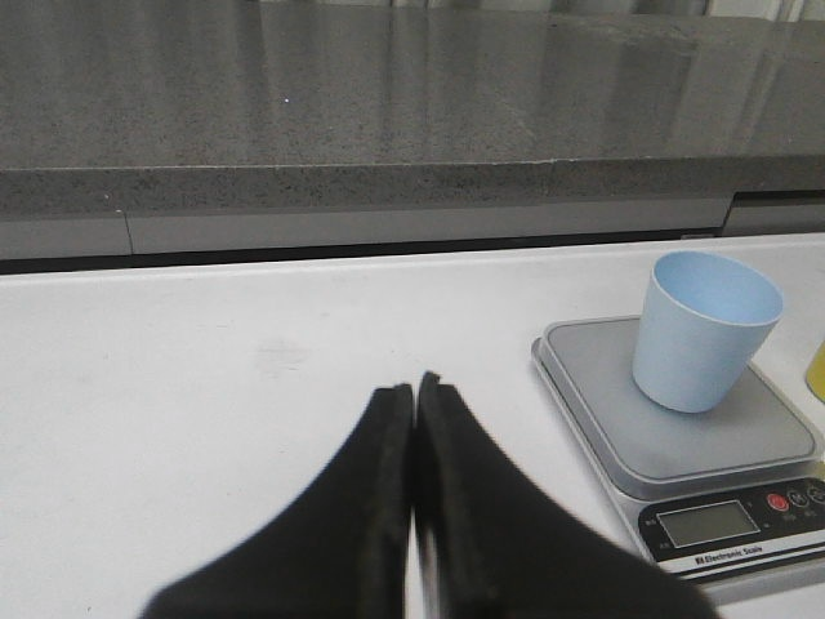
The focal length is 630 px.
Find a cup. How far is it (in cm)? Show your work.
Position in the image: (694, 351)
Opposite edges: (677, 410), (727, 259)
Size in pixels = √((727 − 677)² + (410 − 259)²) = 159 px
Actual size ≈ 10.1 cm
Distance = focal length × actual size / size in pixels = 630 × 10.1 / 159 = 40.0 cm
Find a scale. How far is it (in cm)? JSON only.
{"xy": [717, 490], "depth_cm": 37.9}
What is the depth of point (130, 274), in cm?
55.0
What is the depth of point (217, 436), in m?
0.41
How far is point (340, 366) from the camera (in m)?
0.47
